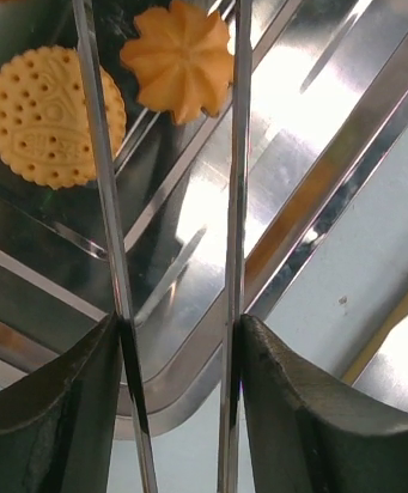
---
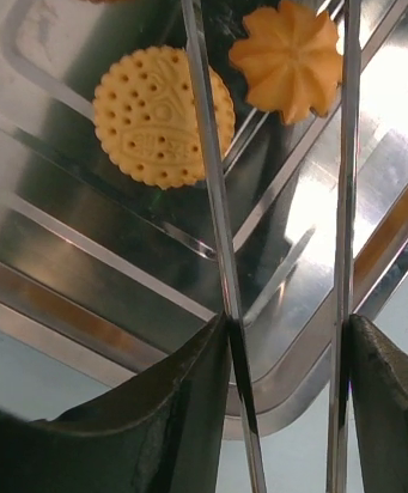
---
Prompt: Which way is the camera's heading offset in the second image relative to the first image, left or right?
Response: Left

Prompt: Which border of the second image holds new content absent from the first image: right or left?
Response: Left

